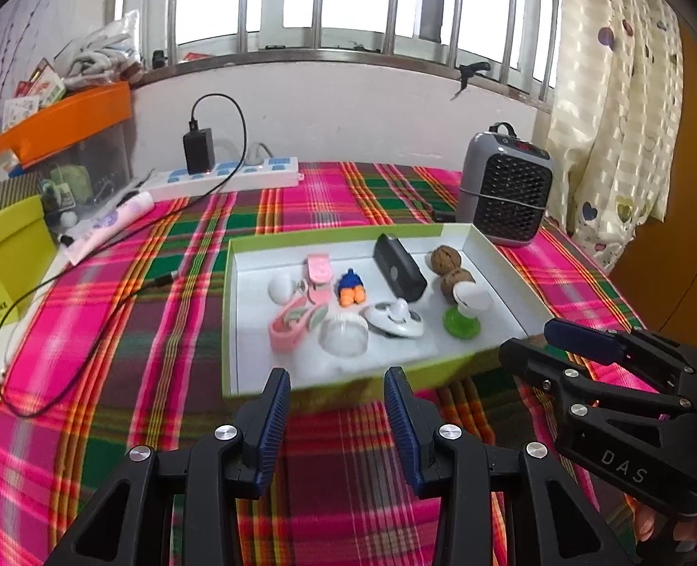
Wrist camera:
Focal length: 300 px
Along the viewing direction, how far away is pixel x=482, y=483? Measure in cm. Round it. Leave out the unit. 5
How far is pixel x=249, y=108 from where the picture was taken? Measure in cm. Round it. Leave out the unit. 47
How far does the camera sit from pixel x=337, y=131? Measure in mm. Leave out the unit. 530
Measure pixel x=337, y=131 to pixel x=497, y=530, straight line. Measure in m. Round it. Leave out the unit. 0.62
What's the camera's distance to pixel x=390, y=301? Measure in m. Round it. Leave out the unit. 0.24
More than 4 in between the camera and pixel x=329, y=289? yes
